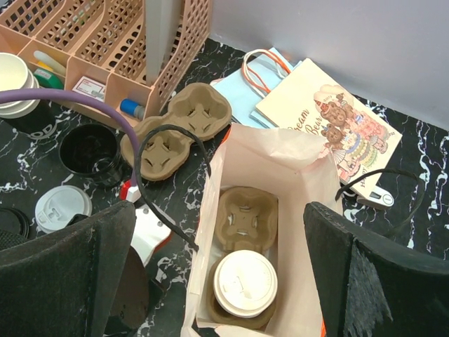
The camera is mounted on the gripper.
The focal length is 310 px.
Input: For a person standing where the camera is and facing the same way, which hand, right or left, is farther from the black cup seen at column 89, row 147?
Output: Right.
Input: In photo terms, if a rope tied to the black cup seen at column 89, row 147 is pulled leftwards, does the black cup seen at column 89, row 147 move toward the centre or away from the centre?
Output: Away from the centre.
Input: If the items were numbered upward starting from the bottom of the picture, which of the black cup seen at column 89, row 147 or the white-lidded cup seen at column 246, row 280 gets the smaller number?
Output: The white-lidded cup.
